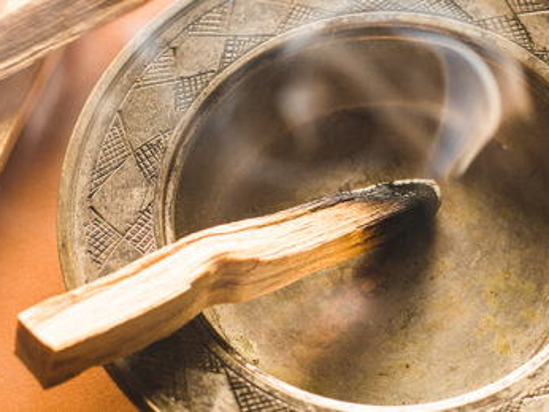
A gripper closing on the wooden stick near column 210, row 276 needs an opening of about 1.4 centimetres.
The estimated length of the wooden stick near column 210, row 276 is 8.6 centimetres.
The vector from the bowl interior near column 430, row 268 to the wooden stick near column 210, row 276 has a length of 7.9 centimetres.
Looking at the bowl interior and the wooden stick near column 210, row 276, the camera sits closer to the wooden stick.
